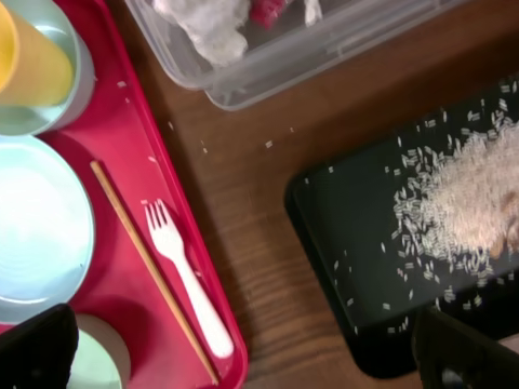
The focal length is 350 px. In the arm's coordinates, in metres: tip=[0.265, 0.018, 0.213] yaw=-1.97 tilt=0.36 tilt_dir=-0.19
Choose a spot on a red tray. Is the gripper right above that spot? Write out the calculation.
Red tray: pixel (114, 136)
Where the gripper would land: (265, 213)
Error right in the picture ≈ -0.139 m
Error up in the picture ≈ 0.069 m
Picture right, in the arm's axes = (cos(yaw), sin(yaw)) = (cos(-1.97), sin(-1.97)) = (-0.389, -0.921)
Picture up, in the arm's axes = (-sin(yaw), cos(yaw)) = (0.921, -0.389)
Move = error right * picture right + error up * picture up = -0.139 * (-0.389, -0.921) + 0.069 * (0.921, -0.389) = (0.118, 0.101) m
Target = tip + move = (0.265, 0.018) + (0.118, 0.101) = (0.383, 0.119) m
Distance to move = sqrt(0.118^2 + 0.101^2) = 0.155 m
Lined up (within 0.02 m)? 0.155 >= 0.02, so no
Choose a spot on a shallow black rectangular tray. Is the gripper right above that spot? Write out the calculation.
Shallow black rectangular tray: pixel (340, 201)
Where the gripper would land: (265, 213)
Error right in the picture ≈ 0.064 m
Error up in the picture ≈ 0.012 m
Picture right, in the arm's axes = (cos(yaw), sin(yaw)) = (cos(-1.97), sin(-1.97)) = (-0.389, -0.921)
Picture up, in the arm's axes = (-sin(yaw), cos(yaw)) = (0.921, -0.389)
Move = error right * picture right + error up * picture up = 0.064 * (-0.389, -0.921) + 0.012 * (0.921, -0.389) = (-0.014, -0.064) m
Target = tip + move = (0.265, 0.018) + (-0.014, -0.064) = (0.251, -0.046) m
Distance to move = sqrt((-0.014)^2 + (-0.064)^2) = 0.066 m
Lined up (within 0.02 m)? 0.066 >= 0.02, so no
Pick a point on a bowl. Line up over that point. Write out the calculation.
Bowl: pixel (11, 120)
Where the gripper would land: (265, 213)
Error right in the picture ≈ -0.209 m
Error up in the picture ≈ 0.078 m
Picture right, in the arm's axes = (cos(yaw), sin(yaw)) = (cos(-1.97), sin(-1.97)) = (-0.389, -0.921)
Picture up, in the arm's axes = (-sin(yaw), cos(yaw)) = (0.921, -0.389)
Move = error right * picture right + error up * picture up = -0.209 * (-0.389, -0.921) + 0.078 * (0.921, -0.389) = (0.153, 0.162) m
Target = tip + move = (0.265, 0.018) + (0.153, 0.162) = (0.418, 0.180) m
Distance to move = sqrt(0.153^2 + 0.162^2) = 0.223 m
Lined up already (within 0.02 m)? 0.223 >= 0.02, so no
